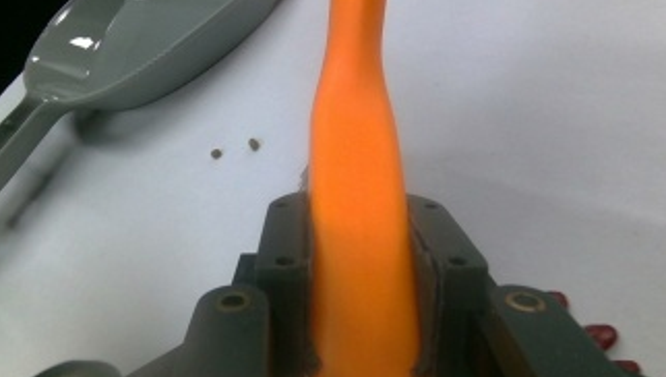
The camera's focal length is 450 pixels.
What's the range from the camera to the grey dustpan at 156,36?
Roughly 11.8 in from the viewpoint.
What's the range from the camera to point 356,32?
Roughly 3.6 in from the viewpoint.
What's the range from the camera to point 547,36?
Roughly 6.8 in from the viewpoint.
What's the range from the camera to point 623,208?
Roughly 5.2 in from the viewpoint.
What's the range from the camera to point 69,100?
Roughly 9.4 in from the viewpoint.
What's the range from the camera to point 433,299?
Roughly 2.9 in from the viewpoint.
